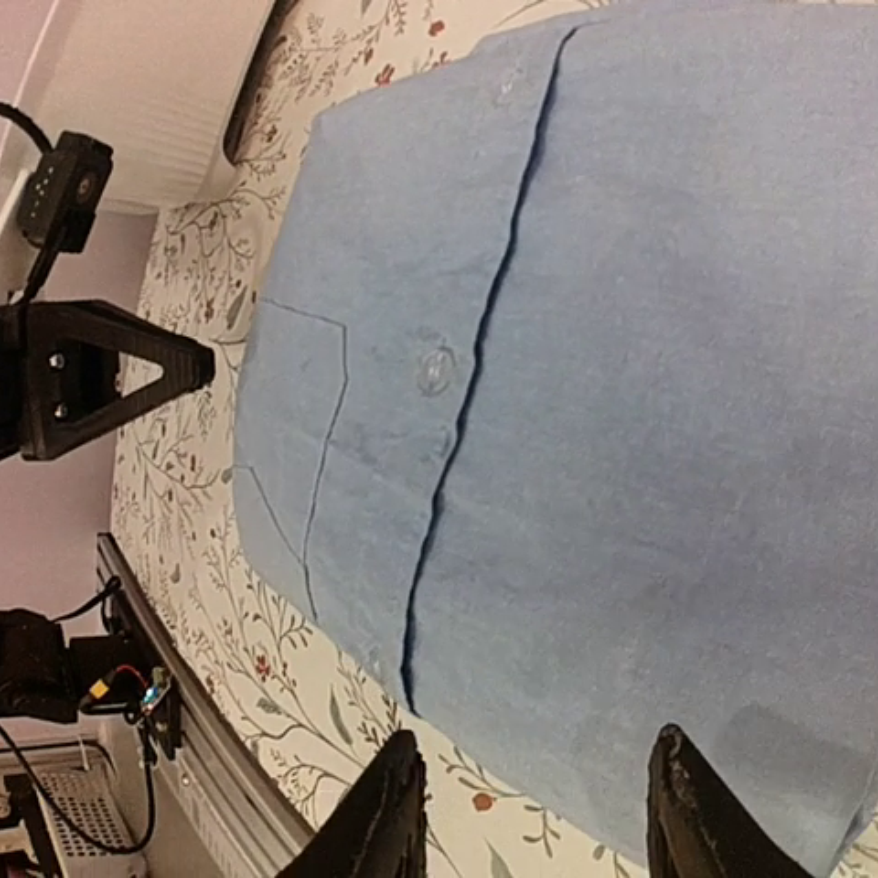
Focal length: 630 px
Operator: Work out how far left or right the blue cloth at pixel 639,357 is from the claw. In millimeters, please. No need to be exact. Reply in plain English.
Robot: Best guess: 25 millimeters to the right.
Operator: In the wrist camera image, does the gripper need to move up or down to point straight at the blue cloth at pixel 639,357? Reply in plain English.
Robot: Move the hand up.
